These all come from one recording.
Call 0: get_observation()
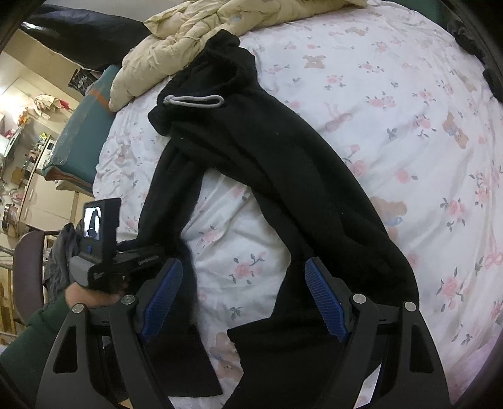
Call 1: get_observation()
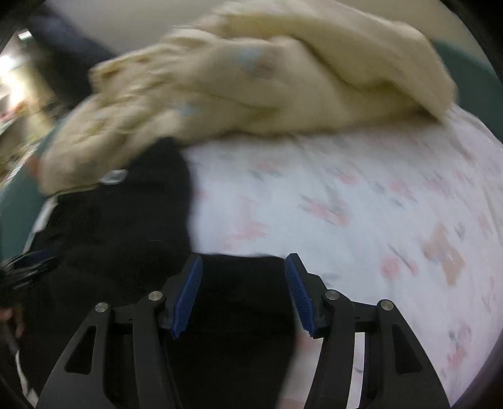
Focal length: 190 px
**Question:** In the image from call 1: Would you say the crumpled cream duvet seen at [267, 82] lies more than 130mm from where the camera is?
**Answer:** Yes

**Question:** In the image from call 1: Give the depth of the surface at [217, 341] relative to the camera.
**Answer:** It's roughly 112mm from the lens.

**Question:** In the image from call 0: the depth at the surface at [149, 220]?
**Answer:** It's 280mm away.

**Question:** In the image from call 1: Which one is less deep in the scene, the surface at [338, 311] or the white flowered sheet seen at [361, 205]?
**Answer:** The surface at [338, 311] is closest.

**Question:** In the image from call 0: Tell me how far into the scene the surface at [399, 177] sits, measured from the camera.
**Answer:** I'd say 172mm.

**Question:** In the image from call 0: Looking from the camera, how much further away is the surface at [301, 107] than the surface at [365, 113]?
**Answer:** About 47mm further away.

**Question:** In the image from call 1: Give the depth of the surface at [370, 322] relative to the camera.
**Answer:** About 60mm.

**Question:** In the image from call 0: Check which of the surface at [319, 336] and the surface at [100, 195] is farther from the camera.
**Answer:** The surface at [100, 195] is further.

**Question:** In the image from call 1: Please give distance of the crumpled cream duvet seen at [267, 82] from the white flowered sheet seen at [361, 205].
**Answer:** Approximately 165mm.

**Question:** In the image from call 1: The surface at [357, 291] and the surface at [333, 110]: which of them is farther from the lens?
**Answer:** The surface at [333, 110], I'd say.

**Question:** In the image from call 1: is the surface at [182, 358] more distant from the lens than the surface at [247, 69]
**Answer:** No

